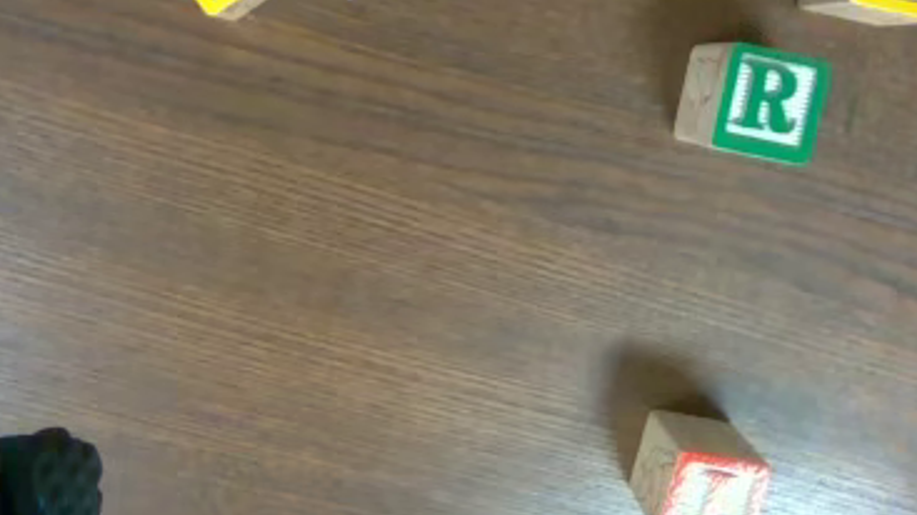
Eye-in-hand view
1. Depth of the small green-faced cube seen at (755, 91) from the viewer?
22.6 centimeters.
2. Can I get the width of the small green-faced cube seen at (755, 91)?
3.9 centimeters.
